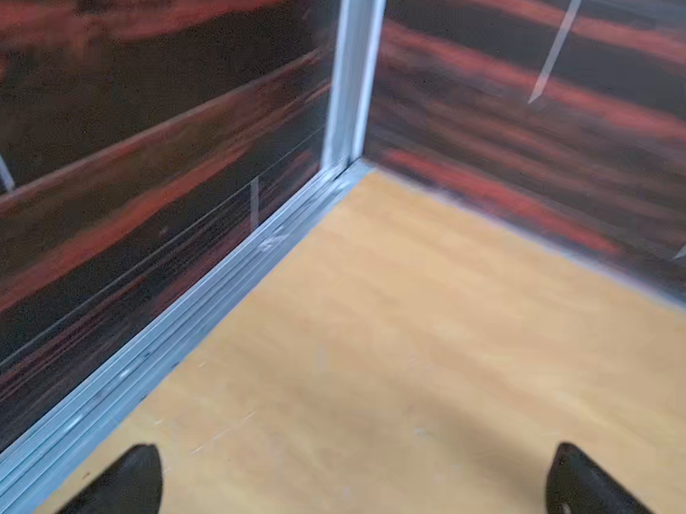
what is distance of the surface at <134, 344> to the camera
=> Roughly 40.8cm
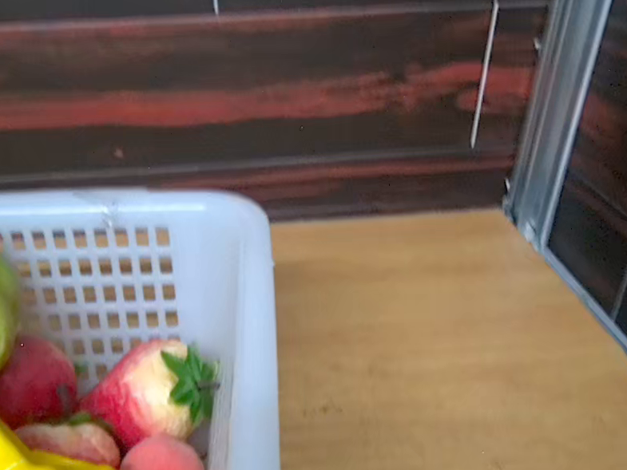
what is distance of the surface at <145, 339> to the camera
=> Roughly 26.2cm
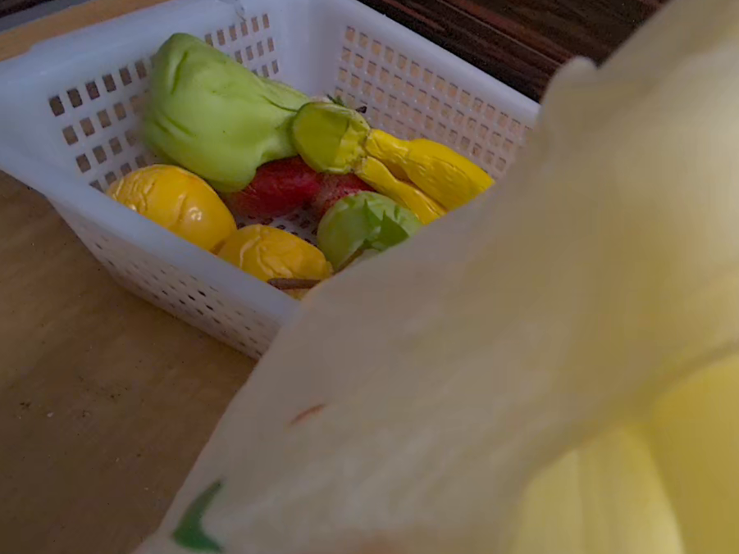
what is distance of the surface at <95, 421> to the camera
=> Roughly 32.9cm
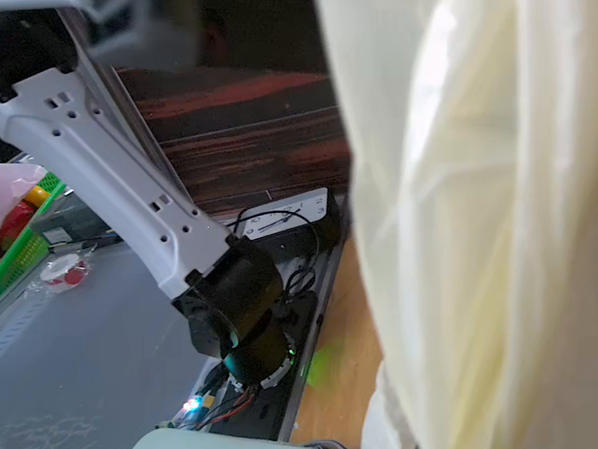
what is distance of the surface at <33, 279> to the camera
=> Roughly 93.2cm
